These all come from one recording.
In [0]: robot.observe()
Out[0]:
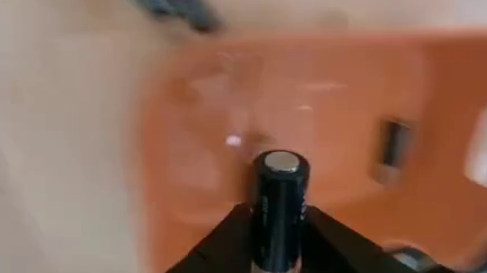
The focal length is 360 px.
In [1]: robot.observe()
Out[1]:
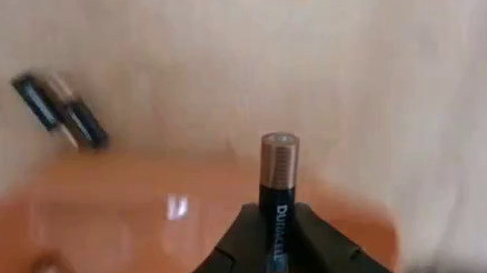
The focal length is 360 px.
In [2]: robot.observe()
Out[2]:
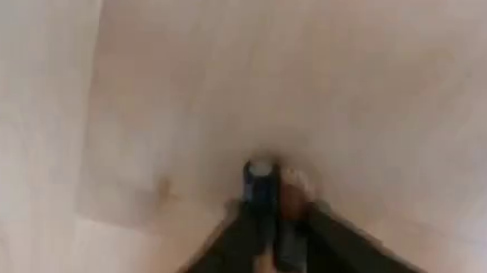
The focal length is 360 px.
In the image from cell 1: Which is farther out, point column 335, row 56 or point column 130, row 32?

point column 335, row 56

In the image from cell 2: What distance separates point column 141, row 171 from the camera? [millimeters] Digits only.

100

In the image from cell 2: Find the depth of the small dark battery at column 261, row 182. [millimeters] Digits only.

97

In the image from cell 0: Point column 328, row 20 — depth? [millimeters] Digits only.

218

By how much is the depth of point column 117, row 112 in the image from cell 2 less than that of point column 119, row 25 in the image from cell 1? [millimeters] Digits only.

100

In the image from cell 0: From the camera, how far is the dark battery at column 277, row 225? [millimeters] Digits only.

88

